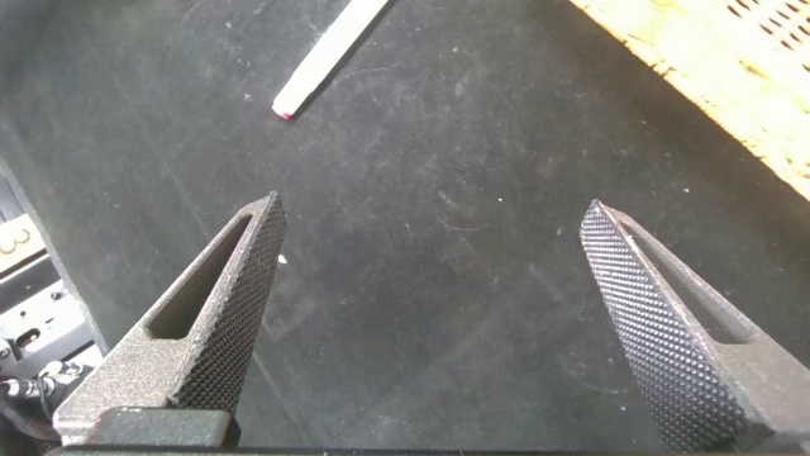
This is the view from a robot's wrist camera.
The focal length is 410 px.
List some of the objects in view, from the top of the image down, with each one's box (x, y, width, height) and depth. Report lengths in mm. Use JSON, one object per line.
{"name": "white marker", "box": [272, 0, 118, 120], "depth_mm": 303}
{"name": "yellow perforated basket", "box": [572, 0, 238, 199], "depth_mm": 177}

